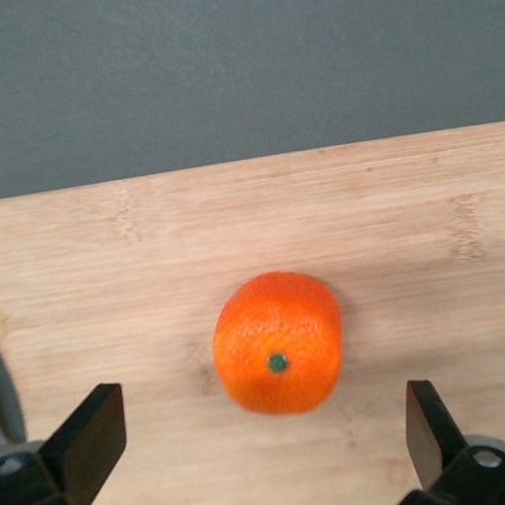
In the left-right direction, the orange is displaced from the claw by 1 millimeter to the right.
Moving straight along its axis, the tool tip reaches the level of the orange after 56 millimeters.
